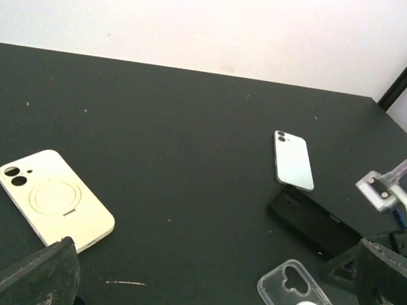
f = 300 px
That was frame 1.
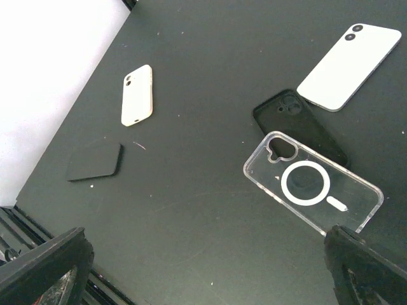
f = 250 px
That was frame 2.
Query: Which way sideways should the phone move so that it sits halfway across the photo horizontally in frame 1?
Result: right
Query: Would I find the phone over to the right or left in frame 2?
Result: right
